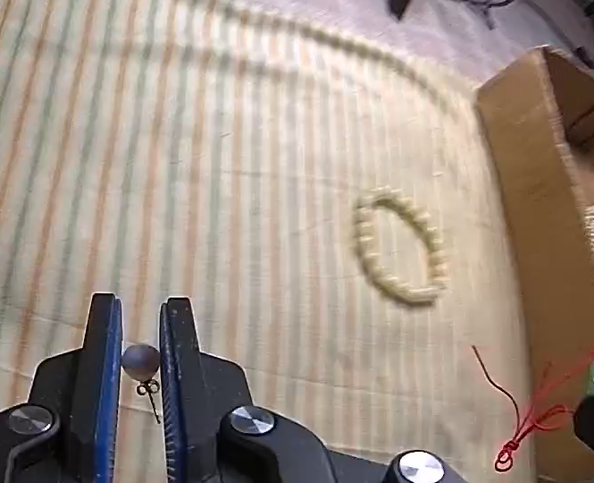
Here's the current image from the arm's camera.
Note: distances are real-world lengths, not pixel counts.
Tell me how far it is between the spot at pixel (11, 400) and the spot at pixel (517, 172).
Somewhere around 29.7 cm.
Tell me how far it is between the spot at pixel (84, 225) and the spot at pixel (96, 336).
Somewhere around 10.5 cm.
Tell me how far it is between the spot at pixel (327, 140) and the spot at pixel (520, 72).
Somewhere around 15.4 cm.
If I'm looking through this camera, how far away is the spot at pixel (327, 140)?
26.9 cm, roughly.
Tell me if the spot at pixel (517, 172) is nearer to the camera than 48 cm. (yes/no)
yes
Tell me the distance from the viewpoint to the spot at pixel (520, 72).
32.5 cm or so.
